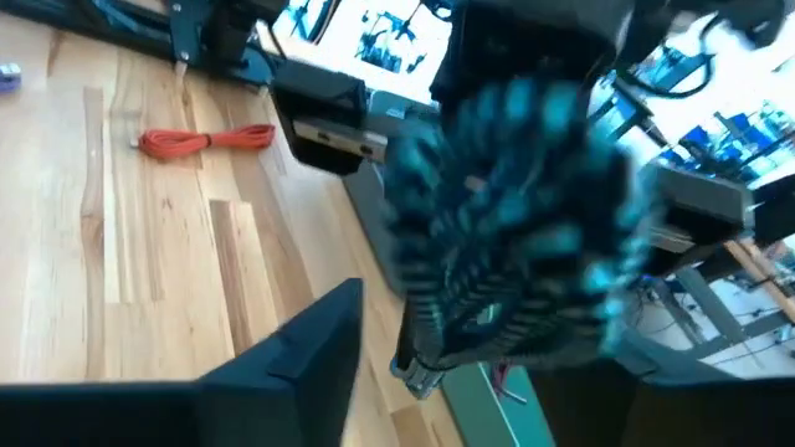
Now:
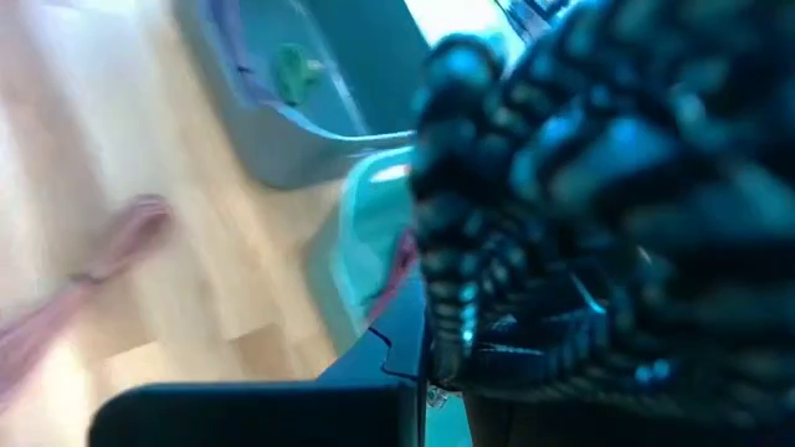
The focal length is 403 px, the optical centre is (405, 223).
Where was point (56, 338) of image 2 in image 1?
hidden
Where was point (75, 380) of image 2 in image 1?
hidden
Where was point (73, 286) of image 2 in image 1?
hidden
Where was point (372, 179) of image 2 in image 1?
hidden
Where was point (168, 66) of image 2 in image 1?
[341, 214]
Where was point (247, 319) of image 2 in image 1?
[397, 399]
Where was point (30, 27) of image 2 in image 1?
[274, 189]
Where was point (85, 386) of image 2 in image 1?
hidden
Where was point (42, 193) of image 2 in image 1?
[280, 290]
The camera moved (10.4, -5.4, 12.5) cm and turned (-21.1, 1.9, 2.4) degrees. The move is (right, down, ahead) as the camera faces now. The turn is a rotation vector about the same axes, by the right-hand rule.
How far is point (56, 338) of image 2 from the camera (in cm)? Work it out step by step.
In image 1: hidden, so can't triangulate
Depth by eye ≈ 24.0 cm
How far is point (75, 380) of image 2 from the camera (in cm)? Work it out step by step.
In image 1: hidden, so can't triangulate
Depth by eye ≈ 23.8 cm
